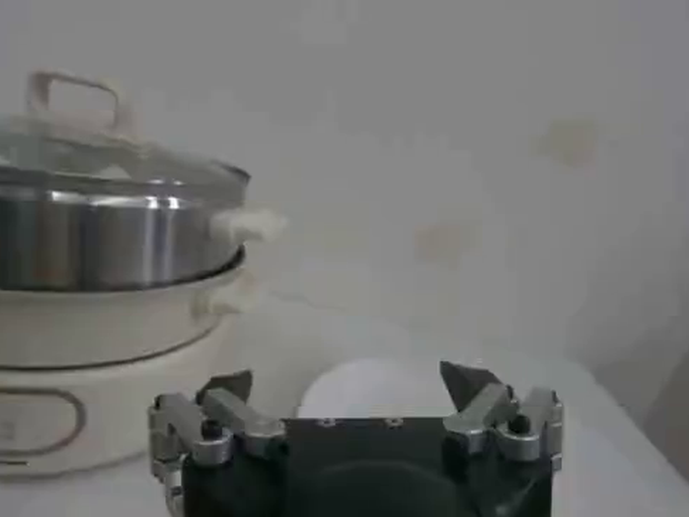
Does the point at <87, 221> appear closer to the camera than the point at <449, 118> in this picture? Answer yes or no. Yes
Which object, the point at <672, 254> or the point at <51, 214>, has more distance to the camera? point at <672, 254>
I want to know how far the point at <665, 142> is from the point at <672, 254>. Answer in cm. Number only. 16
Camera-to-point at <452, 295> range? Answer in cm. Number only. 74
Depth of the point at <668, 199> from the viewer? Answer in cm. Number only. 67
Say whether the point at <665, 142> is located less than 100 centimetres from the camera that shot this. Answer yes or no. Yes
